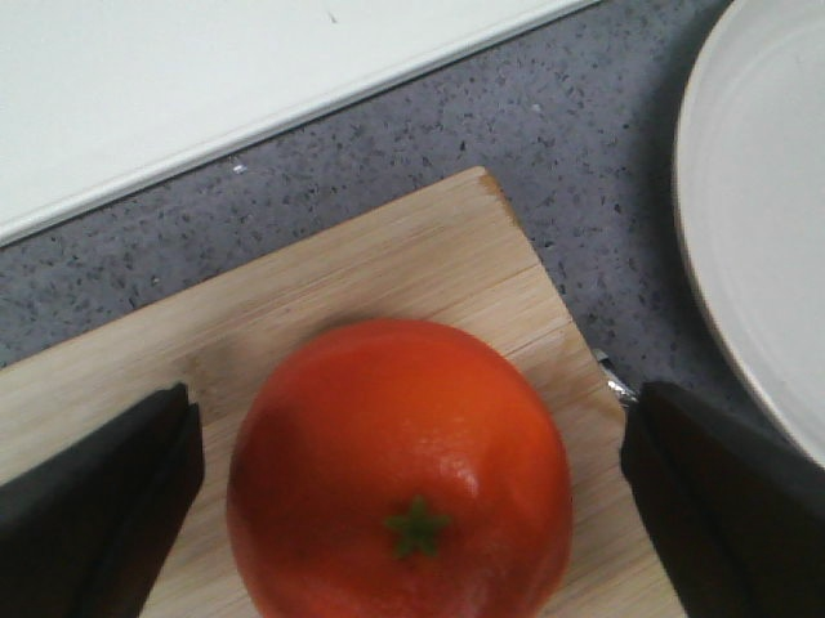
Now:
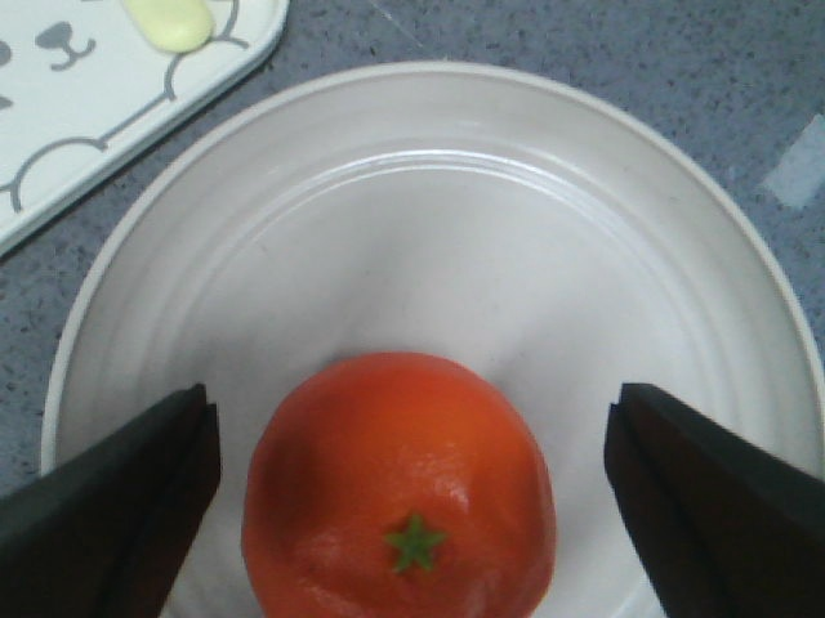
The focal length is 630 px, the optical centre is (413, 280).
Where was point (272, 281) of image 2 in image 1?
[798, 88]
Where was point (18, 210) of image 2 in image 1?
out of view
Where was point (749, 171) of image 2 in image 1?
out of view
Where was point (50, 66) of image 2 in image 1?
out of view
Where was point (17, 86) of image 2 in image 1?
out of view
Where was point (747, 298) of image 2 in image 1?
out of view
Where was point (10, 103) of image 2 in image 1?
out of view
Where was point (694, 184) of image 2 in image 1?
out of view
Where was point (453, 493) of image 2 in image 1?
moved
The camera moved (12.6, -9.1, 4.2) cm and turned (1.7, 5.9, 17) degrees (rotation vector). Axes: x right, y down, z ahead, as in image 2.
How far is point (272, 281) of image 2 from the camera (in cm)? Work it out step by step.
Same point in image 1: (798, 88)
Lens distortion: small
Without the rotation = (798, 88) rotated by (-1.7, -5.9, -17) degrees = (647, 29)
Parallax in x = 647 - 272 = 375 px
Pixels from centre = 647 - 413 = 234 px
Depth = (focal length * move right - pixels from centre * move ahead) / parallax = (630 * 12.6 - 234 * 4.2) / 375 = (7938 - 982.8) / 375 = 6955.2 / 375 = 18.5 cm
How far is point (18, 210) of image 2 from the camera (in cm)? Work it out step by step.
Same point in image 1: out of view, so can't triangulate
Estimated depth: about 18.3 cm
